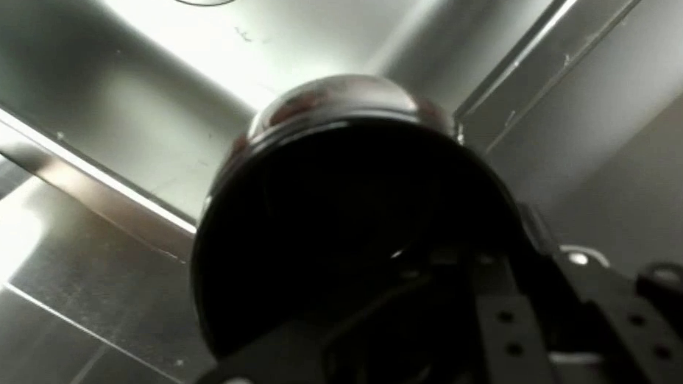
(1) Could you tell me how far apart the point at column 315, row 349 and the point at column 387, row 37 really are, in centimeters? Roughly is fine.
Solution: Roughly 35 centimeters in a straight line.
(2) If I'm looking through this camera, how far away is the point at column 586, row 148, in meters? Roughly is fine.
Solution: Maybe 0.37 meters.
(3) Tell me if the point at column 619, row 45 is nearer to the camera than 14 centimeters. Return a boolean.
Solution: false
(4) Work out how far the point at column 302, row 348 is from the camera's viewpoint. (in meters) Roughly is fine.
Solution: The point at column 302, row 348 sits about 0.10 meters away.
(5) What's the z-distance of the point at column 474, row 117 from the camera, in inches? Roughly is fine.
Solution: It's roughly 11 inches from the lens.
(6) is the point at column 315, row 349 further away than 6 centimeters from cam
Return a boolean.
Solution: true
